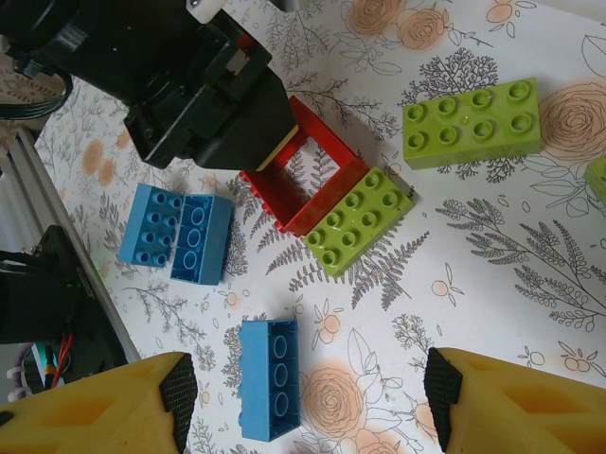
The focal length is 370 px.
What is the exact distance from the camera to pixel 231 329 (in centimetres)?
26.1

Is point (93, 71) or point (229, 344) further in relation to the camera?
point (229, 344)

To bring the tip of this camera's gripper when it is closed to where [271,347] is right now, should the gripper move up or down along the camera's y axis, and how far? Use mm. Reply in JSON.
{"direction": "down", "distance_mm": 33}

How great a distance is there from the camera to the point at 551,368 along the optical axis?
0.164m

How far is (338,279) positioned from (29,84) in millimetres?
536

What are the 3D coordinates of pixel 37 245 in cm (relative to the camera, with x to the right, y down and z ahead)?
(-30.1, 2.1, 41.0)

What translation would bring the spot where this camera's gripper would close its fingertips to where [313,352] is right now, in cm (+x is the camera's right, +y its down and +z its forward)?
(0.4, 4.1, 13.2)

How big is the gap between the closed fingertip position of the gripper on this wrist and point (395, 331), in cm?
12.1

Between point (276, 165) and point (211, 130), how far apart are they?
0.110m

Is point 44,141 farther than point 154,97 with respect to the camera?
Yes

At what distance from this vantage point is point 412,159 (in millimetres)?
196

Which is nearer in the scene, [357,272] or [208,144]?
[208,144]

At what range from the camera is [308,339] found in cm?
22.9

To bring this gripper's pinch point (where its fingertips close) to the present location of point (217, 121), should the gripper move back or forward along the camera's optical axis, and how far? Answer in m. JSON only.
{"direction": "forward", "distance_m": 0.061}

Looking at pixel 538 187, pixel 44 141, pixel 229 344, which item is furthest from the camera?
pixel 44 141

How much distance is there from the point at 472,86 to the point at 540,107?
0.120 feet

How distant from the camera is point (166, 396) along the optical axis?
0.252 feet

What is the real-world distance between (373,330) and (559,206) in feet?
0.368

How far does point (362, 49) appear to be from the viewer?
0.247 meters

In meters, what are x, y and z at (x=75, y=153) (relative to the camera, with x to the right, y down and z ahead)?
(-0.268, -0.085, 0.426)

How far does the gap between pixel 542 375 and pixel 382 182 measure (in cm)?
15.0

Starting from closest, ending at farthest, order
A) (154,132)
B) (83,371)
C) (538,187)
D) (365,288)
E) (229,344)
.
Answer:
(154,132), (538,187), (365,288), (229,344), (83,371)

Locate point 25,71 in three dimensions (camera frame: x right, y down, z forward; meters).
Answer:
(-0.105, -0.058, 0.136)

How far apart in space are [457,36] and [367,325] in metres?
0.176

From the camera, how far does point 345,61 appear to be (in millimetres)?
252

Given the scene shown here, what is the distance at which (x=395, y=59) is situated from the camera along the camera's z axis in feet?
0.763

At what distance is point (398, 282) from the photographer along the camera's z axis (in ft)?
0.677
